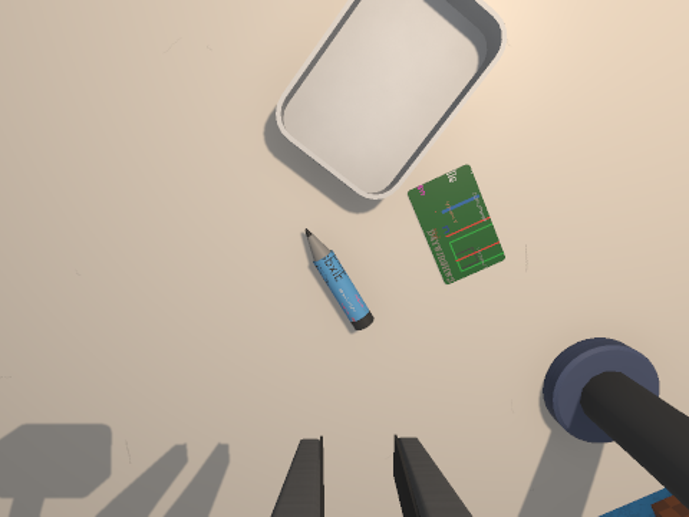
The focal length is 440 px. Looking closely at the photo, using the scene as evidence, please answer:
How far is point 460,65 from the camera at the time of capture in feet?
1.120

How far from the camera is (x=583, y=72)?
35.2cm

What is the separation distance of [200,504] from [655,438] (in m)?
0.369

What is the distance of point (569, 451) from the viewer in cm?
41.5

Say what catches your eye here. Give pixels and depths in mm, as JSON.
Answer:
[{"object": "card", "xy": [457, 224], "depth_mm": 367}, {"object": "marker", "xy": [339, 283], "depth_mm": 352}, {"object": "tray", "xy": [388, 86], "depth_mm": 341}]

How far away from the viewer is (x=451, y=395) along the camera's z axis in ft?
1.303

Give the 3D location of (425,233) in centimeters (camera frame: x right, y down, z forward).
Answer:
(6.6, -2.0, 36.7)

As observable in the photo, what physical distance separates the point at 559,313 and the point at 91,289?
0.396 metres

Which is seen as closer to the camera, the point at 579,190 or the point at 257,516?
the point at 579,190

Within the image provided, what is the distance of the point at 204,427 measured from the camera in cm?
38.9

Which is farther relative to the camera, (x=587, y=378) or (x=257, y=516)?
(x=257, y=516)

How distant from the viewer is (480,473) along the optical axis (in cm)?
41.4

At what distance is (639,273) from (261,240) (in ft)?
1.039

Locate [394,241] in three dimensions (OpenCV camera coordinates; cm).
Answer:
(4.0, -1.4, 36.7)

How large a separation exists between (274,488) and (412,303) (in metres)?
0.214

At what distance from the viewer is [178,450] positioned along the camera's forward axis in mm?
392

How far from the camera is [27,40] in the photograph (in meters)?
0.320
